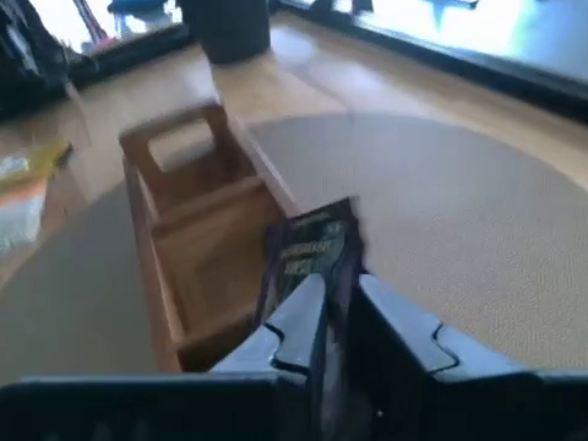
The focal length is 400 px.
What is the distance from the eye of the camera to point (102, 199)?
0.327 m

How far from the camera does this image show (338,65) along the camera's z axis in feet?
1.376

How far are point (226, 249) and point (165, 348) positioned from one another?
0.084 meters

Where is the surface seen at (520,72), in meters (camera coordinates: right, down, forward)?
(0.178, -0.116, 0.303)

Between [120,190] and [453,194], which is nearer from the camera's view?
[453,194]

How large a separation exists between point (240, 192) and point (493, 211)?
147mm

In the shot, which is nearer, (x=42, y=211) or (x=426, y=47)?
(x=42, y=211)

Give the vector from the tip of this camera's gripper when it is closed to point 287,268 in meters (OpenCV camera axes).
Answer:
(-0.016, -0.004, 0.013)

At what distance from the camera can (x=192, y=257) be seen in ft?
0.715

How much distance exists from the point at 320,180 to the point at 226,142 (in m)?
0.071

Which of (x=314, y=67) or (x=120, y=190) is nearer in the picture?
(x=120, y=190)

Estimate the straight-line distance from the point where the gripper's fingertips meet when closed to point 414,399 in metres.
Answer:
0.047

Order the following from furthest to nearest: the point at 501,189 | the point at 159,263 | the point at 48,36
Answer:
the point at 48,36, the point at 501,189, the point at 159,263

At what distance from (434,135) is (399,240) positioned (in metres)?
0.111

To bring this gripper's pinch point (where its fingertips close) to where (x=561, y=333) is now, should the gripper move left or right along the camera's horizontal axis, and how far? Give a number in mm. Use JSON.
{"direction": "right", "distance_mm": 104}

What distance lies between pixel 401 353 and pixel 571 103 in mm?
289

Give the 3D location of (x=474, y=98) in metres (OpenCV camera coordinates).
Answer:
(0.151, -0.102, 0.322)

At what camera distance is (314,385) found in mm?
66

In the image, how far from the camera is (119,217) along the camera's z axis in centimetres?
30.3

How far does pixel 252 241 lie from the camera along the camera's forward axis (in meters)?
0.230

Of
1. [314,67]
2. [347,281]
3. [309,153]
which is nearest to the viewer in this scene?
[347,281]

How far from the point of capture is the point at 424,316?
0.253ft

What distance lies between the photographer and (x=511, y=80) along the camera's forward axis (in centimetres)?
30.6

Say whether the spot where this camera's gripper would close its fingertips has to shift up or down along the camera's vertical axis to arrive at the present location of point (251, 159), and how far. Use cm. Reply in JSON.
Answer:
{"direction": "up", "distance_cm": 5.4}

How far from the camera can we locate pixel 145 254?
19.0cm

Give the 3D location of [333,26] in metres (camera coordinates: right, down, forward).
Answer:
(0.050, -0.243, 0.491)

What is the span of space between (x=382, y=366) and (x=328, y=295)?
0.080ft
